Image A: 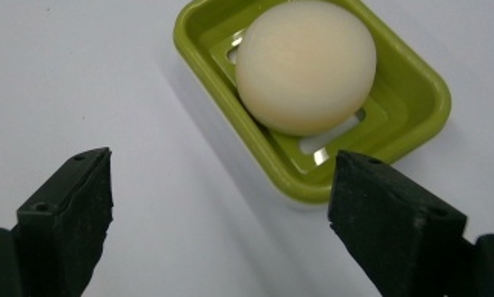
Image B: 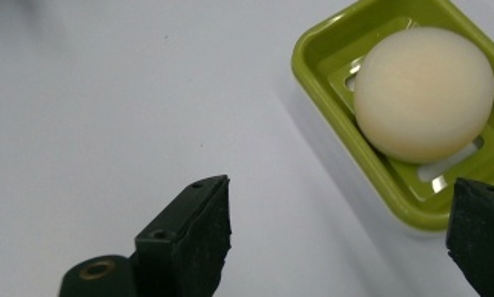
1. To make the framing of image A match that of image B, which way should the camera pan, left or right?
left
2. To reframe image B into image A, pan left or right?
right
